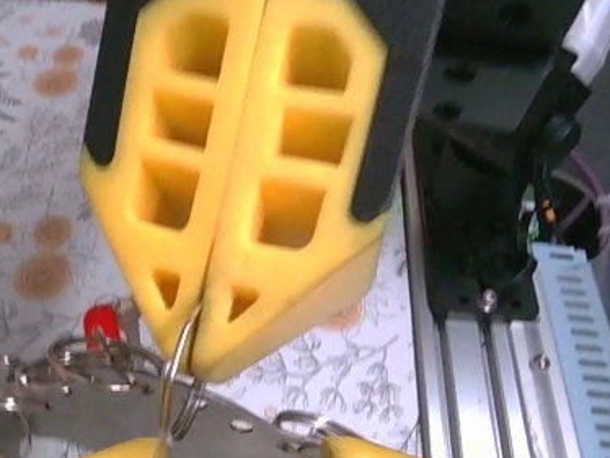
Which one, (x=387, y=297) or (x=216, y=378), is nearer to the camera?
(x=216, y=378)

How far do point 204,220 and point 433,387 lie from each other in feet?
1.108

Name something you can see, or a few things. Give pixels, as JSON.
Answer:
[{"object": "red-headed key", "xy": [100, 321]}]

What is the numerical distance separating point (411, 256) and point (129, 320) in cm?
20.6

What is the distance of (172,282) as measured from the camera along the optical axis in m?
0.101

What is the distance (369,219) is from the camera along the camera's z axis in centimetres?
9.6

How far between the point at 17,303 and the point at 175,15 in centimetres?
36.7

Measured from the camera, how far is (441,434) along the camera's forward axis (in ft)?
1.271

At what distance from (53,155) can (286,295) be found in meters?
0.458

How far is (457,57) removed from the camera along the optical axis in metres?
0.137

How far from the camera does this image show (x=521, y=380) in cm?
41.7

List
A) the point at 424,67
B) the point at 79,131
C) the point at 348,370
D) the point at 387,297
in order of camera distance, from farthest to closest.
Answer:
the point at 79,131 → the point at 387,297 → the point at 348,370 → the point at 424,67

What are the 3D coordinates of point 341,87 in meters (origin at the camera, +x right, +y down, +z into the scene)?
(0.006, -0.023, 0.104)

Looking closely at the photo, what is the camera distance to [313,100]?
0.097 metres

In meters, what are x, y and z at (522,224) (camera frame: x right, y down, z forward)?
(0.157, -0.003, 0.483)

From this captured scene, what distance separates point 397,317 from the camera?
0.437 m

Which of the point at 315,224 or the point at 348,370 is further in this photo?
the point at 348,370

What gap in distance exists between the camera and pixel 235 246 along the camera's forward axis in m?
0.098
